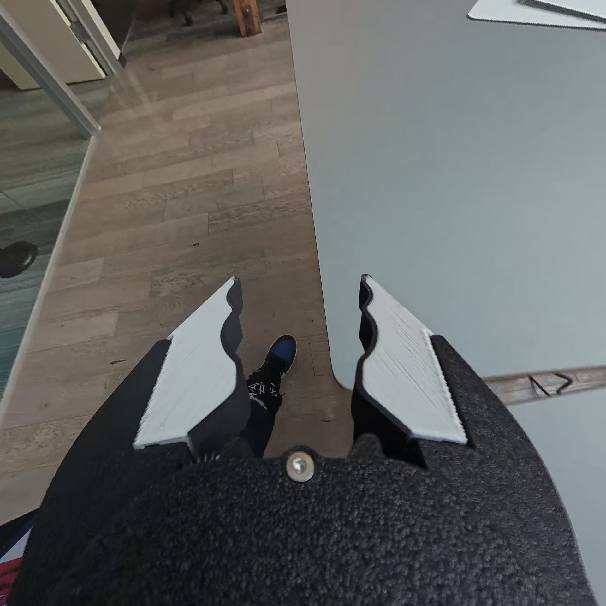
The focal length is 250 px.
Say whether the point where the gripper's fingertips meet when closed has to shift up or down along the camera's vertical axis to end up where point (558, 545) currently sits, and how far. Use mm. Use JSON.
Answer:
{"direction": "down", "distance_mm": 57}

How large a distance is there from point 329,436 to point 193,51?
3328 millimetres

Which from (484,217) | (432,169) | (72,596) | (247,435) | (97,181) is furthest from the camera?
(97,181)

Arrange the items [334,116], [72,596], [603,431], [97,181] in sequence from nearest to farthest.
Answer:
[72,596], [603,431], [334,116], [97,181]

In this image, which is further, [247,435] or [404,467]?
[247,435]

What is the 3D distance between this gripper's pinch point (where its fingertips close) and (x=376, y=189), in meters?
0.286

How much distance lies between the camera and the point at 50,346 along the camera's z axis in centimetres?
122.3

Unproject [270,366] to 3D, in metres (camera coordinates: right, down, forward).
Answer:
(-0.113, 0.223, 0.896)

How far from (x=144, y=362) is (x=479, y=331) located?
30.2 centimetres

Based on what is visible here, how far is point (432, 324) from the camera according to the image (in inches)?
10.94

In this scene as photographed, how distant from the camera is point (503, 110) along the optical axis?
0.406 metres

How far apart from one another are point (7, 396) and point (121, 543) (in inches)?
68.67

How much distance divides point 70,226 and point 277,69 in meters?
1.898

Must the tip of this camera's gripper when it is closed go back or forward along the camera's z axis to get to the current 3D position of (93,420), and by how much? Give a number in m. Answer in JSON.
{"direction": "back", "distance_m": 0.089}

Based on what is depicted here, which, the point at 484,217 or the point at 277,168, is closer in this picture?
the point at 484,217

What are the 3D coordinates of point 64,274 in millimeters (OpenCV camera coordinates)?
(-1319, -160, 1408)

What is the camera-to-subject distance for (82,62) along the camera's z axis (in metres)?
2.236

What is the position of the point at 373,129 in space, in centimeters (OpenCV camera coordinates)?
(11.8, -29.0, 42.7)

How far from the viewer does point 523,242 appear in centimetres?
30.5

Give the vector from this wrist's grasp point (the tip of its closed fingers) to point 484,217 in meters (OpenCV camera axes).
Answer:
(0.233, -0.096, 0.175)

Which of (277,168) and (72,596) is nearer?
(72,596)

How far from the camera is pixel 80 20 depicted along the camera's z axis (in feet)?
6.720

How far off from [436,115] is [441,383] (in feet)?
1.684

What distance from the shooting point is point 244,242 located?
1.333 meters

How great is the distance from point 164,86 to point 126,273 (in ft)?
6.099

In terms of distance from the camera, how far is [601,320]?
257 millimetres

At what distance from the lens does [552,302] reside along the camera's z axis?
0.889 feet
